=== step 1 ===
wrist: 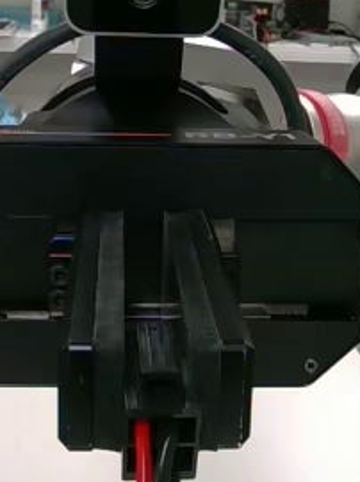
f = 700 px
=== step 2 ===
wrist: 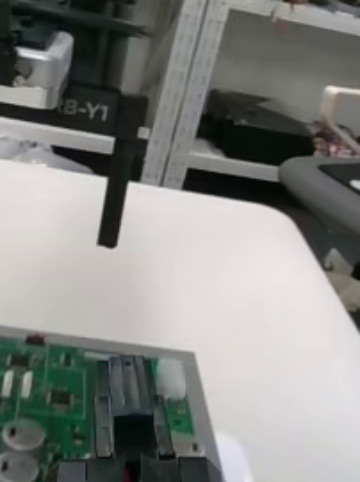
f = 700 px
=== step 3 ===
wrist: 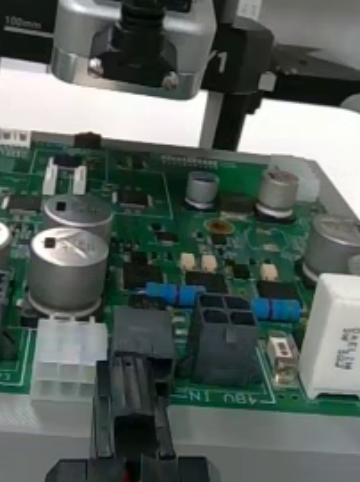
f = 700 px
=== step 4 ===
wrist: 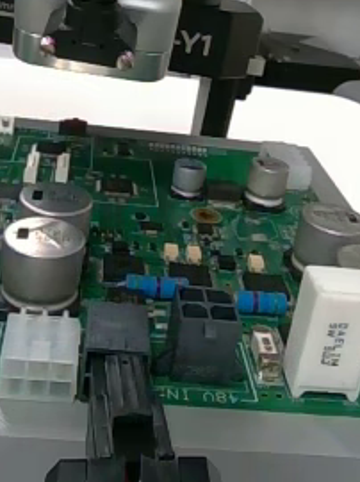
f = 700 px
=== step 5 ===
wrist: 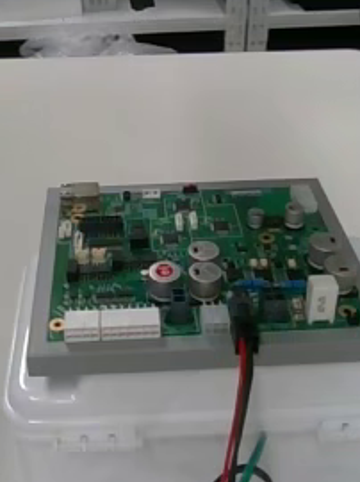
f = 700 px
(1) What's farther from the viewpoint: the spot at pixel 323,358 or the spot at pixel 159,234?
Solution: the spot at pixel 159,234
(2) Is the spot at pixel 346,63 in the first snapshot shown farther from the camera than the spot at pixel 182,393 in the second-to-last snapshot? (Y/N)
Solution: Y
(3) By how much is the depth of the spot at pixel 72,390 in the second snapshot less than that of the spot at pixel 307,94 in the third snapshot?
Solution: 86.3 in
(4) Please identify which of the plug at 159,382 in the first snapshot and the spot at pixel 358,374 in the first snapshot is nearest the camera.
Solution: the plug at 159,382 in the first snapshot
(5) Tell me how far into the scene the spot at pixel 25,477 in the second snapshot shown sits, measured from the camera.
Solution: about 11.5 in
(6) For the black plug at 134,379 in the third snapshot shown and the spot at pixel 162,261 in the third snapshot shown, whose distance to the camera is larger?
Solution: the spot at pixel 162,261 in the third snapshot shown
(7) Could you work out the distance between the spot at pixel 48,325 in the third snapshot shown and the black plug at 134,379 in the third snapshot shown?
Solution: about 1.0 in
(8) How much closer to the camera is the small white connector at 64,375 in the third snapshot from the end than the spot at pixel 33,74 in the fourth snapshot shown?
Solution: 26.4 in
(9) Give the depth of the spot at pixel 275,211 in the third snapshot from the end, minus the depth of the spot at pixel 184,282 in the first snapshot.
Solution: 3.7 in
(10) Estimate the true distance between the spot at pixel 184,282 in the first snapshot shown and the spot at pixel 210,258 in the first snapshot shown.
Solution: about 0.5 in
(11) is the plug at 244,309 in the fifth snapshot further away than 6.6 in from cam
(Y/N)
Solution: Y
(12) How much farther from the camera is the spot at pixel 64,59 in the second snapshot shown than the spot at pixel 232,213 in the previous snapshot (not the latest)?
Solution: 2.2 in
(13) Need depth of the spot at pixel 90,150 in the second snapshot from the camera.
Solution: about 102.8 in
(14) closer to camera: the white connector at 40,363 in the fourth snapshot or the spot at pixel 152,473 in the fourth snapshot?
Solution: the spot at pixel 152,473 in the fourth snapshot
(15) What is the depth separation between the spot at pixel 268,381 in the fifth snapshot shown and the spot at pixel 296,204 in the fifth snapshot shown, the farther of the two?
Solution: about 3.0 in
